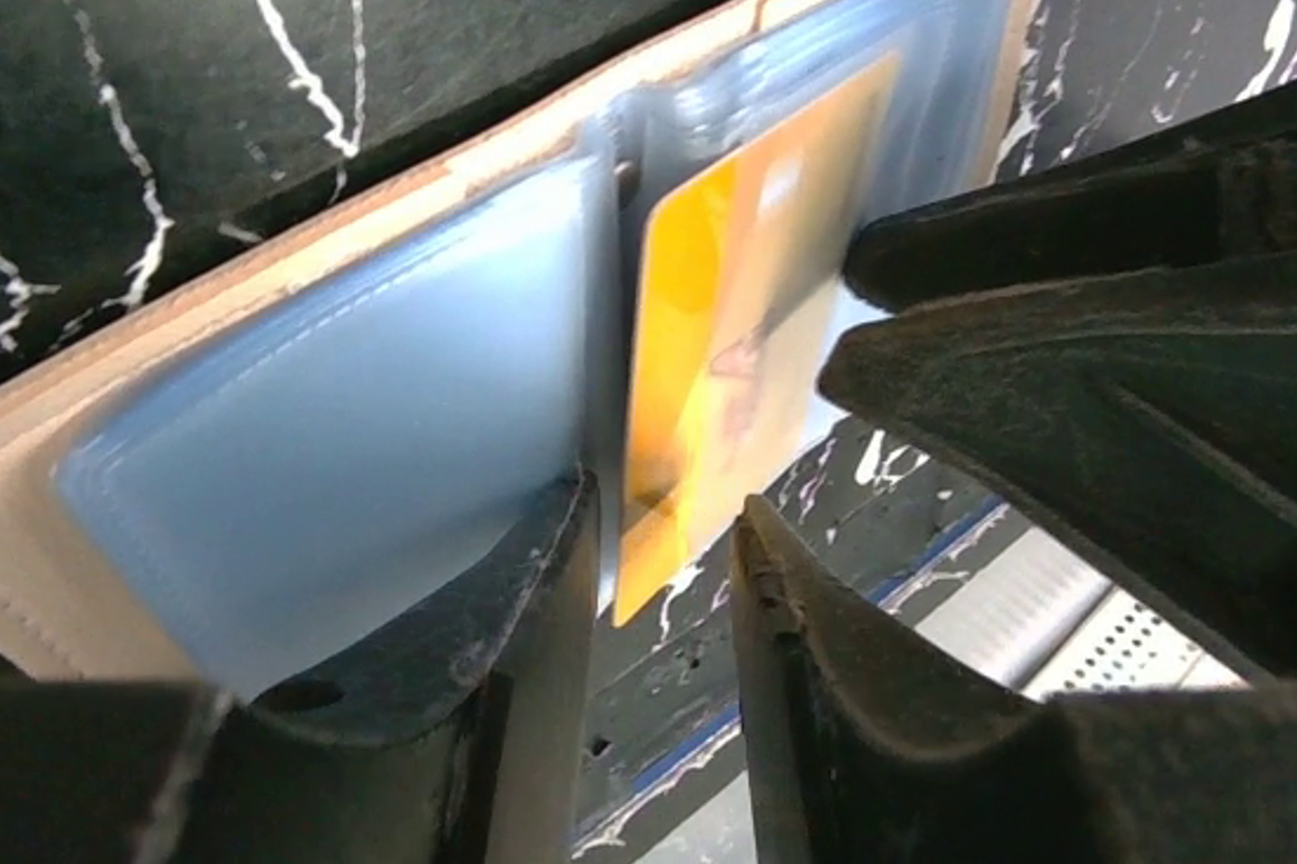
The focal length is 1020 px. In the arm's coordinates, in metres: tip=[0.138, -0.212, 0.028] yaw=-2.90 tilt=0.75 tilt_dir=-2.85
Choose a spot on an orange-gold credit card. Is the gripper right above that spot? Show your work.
Orange-gold credit card: at (728, 342)
Where the gripper would land: (635, 476)
Error right in the image ≈ 0.020 m
Error up in the image ≈ 0.014 m
Image right, in the arm's axes = (cos(yaw), sin(yaw)) = (cos(-2.90), sin(-2.90)) = (-0.971, -0.239)
Image up, in the arm's axes = (-sin(yaw), cos(yaw)) = (0.239, -0.971)
Move = error right × image right + error up × image up = 0.020 × (-0.971, -0.239) + 0.014 × (0.239, -0.971) = (-0.016, -0.018) m
New position = tip + move = (0.138, -0.212) + (-0.016, -0.018) = (0.122, -0.230) m
Length of the move = √((-0.016)² + (-0.018)²) = 0.024 m
Lined up (within 0.02 m)? 0.024 ≥ 0.02, so no
